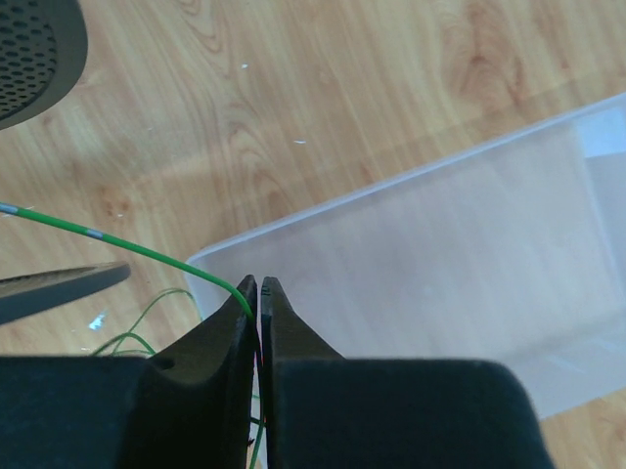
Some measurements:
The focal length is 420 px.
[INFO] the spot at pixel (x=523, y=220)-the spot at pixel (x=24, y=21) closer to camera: The spot at pixel (x=24, y=21).
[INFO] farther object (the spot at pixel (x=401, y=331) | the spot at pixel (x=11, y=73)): The spot at pixel (x=401, y=331).
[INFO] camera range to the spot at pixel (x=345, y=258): 12.0 inches.
